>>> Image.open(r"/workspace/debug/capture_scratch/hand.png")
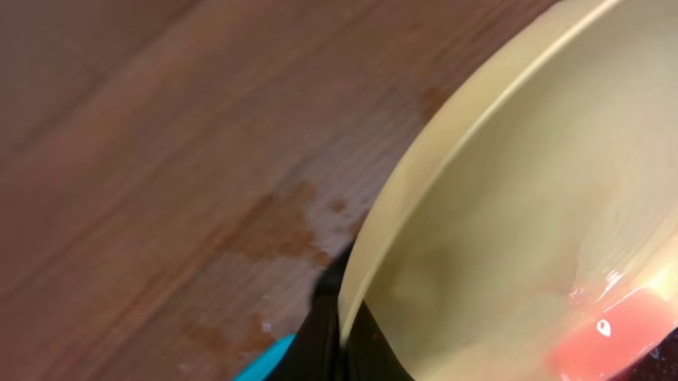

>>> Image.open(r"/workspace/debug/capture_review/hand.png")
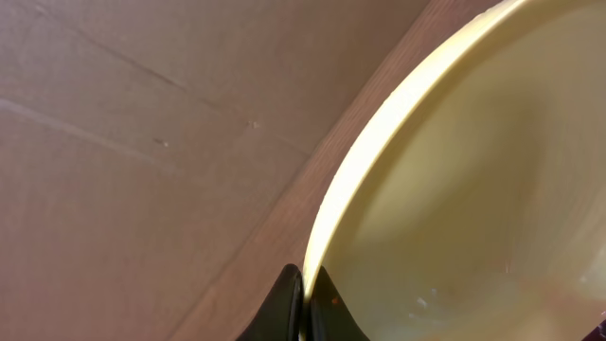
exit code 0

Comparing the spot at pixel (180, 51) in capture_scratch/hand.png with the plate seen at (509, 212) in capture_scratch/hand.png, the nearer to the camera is the plate seen at (509, 212) in capture_scratch/hand.png.
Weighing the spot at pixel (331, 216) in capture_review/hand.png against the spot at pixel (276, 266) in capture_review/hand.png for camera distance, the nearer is the spot at pixel (331, 216) in capture_review/hand.png.
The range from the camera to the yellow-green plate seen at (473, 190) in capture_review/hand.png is 4.6 inches.
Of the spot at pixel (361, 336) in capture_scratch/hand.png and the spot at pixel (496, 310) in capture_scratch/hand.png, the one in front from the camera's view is the spot at pixel (361, 336) in capture_scratch/hand.png.
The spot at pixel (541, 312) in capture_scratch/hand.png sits 5.8 inches from the camera.
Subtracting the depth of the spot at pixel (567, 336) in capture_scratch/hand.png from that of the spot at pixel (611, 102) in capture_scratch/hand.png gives -2.2 inches.
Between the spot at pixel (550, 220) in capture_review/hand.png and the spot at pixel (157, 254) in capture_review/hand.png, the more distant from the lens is the spot at pixel (157, 254) in capture_review/hand.png.
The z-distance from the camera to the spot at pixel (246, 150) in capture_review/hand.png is 21.2 inches.
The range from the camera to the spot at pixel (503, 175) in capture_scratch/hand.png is 4.0 inches.
